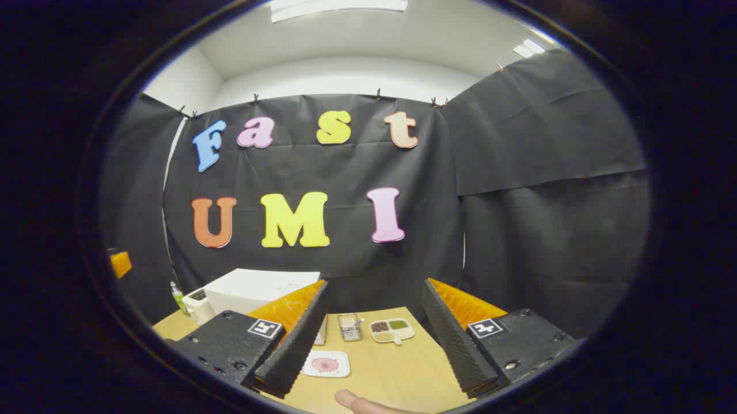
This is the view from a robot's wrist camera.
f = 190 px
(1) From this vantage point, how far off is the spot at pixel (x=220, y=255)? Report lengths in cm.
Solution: approximately 75.5 centimeters
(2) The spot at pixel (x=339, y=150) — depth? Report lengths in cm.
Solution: approximately 96.0 centimeters
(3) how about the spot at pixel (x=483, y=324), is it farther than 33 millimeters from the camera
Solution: yes
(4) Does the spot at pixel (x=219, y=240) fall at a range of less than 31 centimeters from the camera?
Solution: no
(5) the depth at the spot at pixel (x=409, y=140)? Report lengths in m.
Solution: approximately 1.021 meters
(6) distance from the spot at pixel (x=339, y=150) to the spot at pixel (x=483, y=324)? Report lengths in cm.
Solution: approximately 102.0 centimeters
